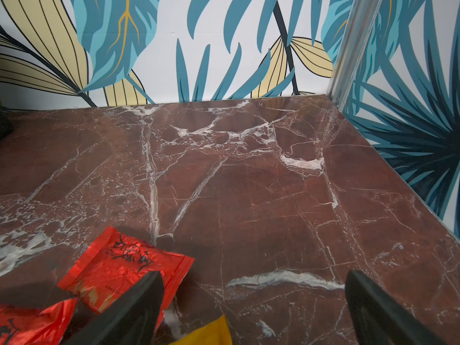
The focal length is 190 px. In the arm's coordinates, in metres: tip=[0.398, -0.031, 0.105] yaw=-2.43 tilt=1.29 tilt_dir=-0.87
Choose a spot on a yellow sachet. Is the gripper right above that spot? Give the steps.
Yellow sachet: at (213, 334)
Going straight down, the gripper lands at: (249, 326)
Offset right in the picture ≈ -0.026 m
Offset up in the picture ≈ -0.009 m
Picture right, in the arm's axes = (cos(yaw), sin(yaw)) = (cos(-2.43), sin(-2.43)) = (-0.757, -0.653)
Picture up, in the arm's axes = (-sin(yaw), cos(yaw)) = (0.653, -0.757)
Move = offset right × picture right + offset up × picture up = -0.026 × (-0.757, -0.653) + (-0.009) × (0.653, -0.757) = (0.014, 0.024) m
Target = tip + move = (0.398, -0.031) + (0.014, 0.024) = (0.412, -0.007) m
Length of the move = √(0.014² + 0.024²) = 0.028 m
Lined up (within 0.02 m)? 0.028 ≥ 0.02, so no
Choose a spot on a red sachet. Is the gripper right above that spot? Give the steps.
Red sachet: at (40, 327)
Going straight down, the gripper lands at: (249, 326)
Offset right in the picture ≈ -0.137 m
Offset up in the picture ≈ -0.009 m
Picture right, in the arm's axes = (cos(yaw), sin(yaw)) = (cos(-2.43), sin(-2.43)) = (-0.757, -0.653)
Picture up, in the arm's axes = (-sin(yaw), cos(yaw)) = (0.653, -0.757)
Move = offset right × picture right + offset up × picture up = -0.137 × (-0.757, -0.653) + (-0.009) × (0.653, -0.757) = (0.098, 0.096) m
Target = tip + move = (0.398, -0.031) + (0.098, 0.096) = (0.496, 0.065) m
Length of the move = √(0.098² + 0.096²) = 0.137 m
Lined up (within 0.02 m)? 0.137 ≥ 0.02, so no
